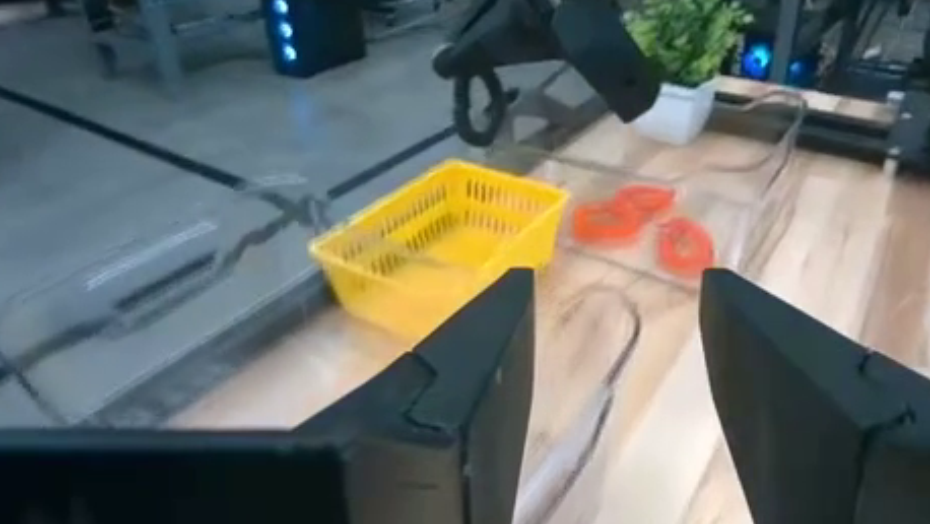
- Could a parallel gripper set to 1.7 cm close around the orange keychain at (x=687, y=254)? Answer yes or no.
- no
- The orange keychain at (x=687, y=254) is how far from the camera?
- 52.0 cm
